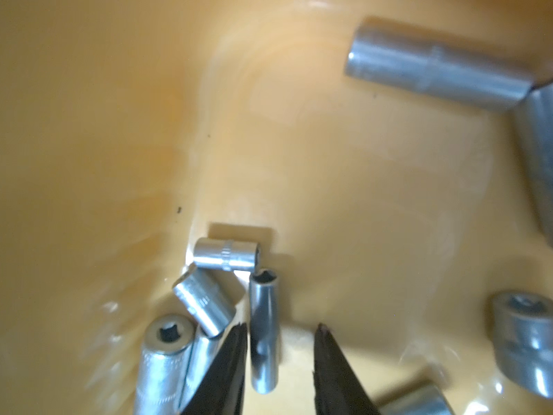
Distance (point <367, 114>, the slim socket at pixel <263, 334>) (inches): 3.2
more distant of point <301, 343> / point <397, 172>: point <301, 343>
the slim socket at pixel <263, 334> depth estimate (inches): 3.5
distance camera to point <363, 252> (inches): 3.4
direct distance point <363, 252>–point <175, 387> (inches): 3.7
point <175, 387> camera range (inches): 3.9
